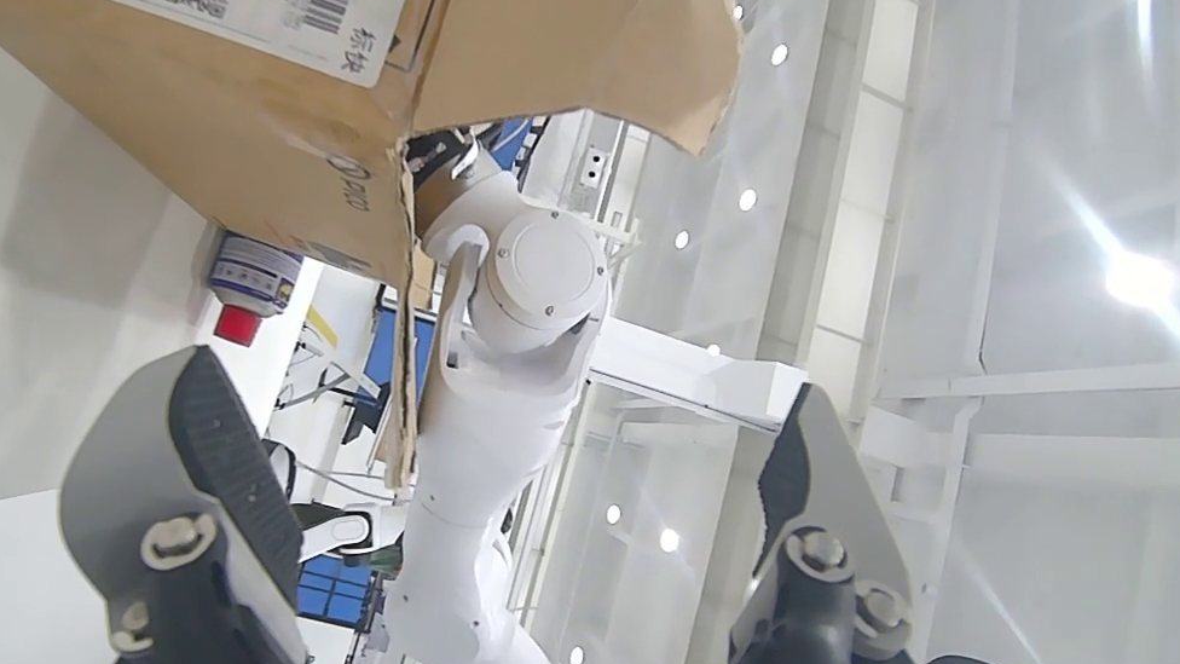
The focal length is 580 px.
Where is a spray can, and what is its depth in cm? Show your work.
Pixel: (255, 276)
Edges: (209, 279), (287, 305)
Size in the image = sqrt((287 - 209)**2 + (305 - 279)**2) = 82 px
True size ~ 6.4 cm
Depth = focal length * true size / size in the image = 580 * 6.4 / 82 = 45.3 cm
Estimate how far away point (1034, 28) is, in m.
4.282
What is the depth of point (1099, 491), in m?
3.553
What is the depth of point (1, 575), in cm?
31.3
